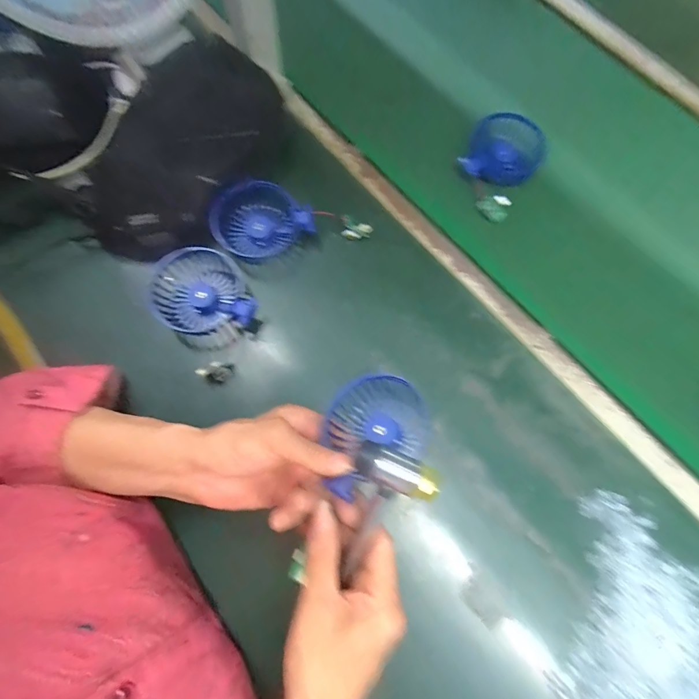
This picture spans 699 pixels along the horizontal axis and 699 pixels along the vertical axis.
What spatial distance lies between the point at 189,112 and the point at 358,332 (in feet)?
1.009

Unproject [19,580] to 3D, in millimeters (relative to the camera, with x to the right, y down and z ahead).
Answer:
(-186, 130, 209)

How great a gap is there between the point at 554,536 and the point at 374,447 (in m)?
0.224

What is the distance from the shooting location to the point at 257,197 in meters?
0.406

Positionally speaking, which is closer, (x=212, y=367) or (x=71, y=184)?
(x=212, y=367)

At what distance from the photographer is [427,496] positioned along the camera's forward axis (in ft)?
0.813

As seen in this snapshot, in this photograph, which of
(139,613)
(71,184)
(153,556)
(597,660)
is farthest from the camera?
(71,184)

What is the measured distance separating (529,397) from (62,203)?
0.551 meters

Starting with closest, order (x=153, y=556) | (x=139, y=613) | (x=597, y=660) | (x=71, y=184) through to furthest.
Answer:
(x=139, y=613) < (x=153, y=556) < (x=597, y=660) < (x=71, y=184)

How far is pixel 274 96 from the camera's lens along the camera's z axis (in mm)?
435

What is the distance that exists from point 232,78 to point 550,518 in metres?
0.567

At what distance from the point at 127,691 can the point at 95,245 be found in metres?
0.400

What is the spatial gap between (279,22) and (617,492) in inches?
23.79

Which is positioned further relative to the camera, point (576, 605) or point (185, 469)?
point (576, 605)

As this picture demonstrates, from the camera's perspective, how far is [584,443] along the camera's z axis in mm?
372

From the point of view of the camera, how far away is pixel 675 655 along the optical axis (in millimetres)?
317

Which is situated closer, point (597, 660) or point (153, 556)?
point (153, 556)

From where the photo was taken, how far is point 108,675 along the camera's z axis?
0.688 ft

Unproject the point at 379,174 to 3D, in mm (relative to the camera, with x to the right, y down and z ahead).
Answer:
(38, -221, 469)

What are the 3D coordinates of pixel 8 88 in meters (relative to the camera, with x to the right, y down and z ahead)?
(-0.367, -0.282, 0.400)

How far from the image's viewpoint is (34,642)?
0.196 m

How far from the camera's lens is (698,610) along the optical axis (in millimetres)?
327

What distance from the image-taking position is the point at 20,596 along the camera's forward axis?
20.4cm
